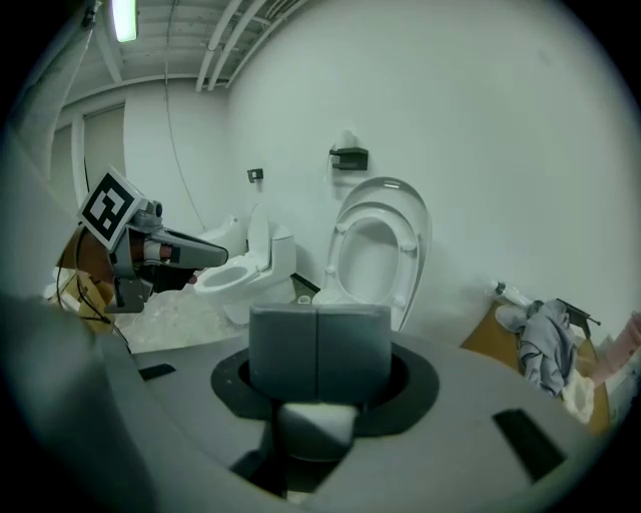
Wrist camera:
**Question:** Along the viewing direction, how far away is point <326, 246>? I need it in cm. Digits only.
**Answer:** 107.6

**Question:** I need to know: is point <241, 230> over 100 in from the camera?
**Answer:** no

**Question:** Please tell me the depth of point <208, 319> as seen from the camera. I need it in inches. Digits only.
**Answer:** 40.7

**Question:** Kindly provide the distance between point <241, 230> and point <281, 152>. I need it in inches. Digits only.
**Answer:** 44.1

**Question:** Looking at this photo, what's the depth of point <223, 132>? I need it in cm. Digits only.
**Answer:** 180.2

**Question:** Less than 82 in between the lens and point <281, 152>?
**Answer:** yes

